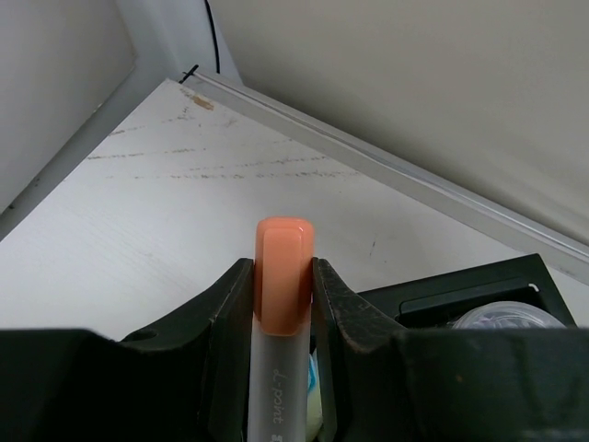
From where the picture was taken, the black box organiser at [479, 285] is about 18.1 cm away.
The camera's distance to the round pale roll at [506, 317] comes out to 15.8 cm.
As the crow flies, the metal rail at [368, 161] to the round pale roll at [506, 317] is 24.9 cm.
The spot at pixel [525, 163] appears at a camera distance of 31.6 cm.
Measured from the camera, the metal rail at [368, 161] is 38.1 cm away.
